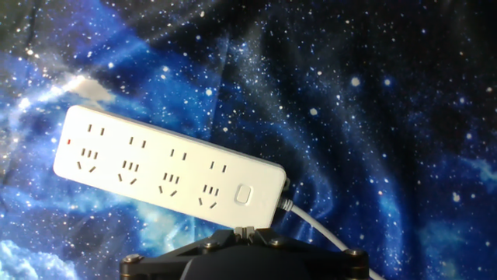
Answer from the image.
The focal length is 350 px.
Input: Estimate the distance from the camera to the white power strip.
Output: 35.2cm.
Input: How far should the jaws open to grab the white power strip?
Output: 7.5cm.
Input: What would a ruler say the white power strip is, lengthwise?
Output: 22.6cm.
